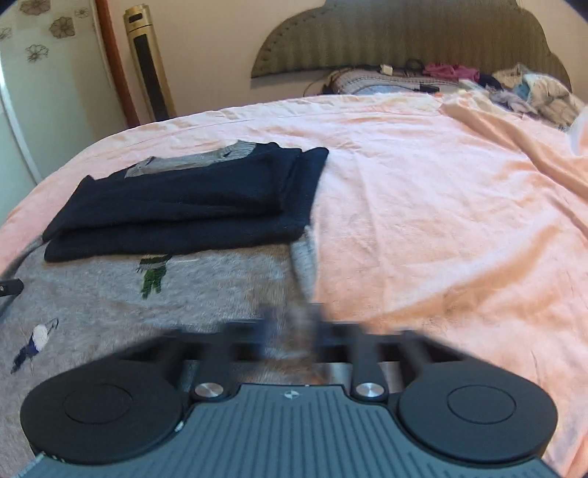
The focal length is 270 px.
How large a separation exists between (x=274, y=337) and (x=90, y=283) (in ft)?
0.592

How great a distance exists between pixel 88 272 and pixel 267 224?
18.0 centimetres

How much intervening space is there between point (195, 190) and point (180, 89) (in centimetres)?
124.6

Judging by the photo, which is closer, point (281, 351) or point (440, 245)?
point (281, 351)

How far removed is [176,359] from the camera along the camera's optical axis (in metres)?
0.068

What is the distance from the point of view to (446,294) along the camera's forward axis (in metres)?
0.142

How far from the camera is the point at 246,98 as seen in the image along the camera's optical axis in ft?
3.939

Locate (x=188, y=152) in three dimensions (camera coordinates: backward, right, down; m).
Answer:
(-0.393, -0.161, -0.148)

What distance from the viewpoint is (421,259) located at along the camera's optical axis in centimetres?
16.7

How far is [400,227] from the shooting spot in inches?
7.60

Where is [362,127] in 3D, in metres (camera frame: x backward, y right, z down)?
(-0.362, 0.105, -0.173)

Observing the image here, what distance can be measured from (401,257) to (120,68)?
1.637m

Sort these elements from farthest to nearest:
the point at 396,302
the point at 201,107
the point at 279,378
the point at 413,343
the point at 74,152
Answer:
the point at 201,107
the point at 74,152
the point at 396,302
the point at 279,378
the point at 413,343

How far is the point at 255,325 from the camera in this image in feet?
0.323

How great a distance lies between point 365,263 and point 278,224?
69 mm

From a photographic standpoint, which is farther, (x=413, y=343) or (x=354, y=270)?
(x=354, y=270)

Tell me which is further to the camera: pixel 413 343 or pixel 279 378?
pixel 279 378

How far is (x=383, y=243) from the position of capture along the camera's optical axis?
18.3 cm

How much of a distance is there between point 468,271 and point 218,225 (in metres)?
0.191

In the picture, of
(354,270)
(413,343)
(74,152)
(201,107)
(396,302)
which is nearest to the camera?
(413,343)

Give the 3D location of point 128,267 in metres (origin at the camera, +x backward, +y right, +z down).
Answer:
(-0.205, -0.139, 0.019)

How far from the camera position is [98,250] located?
22.2 cm

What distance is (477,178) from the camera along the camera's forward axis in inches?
9.18
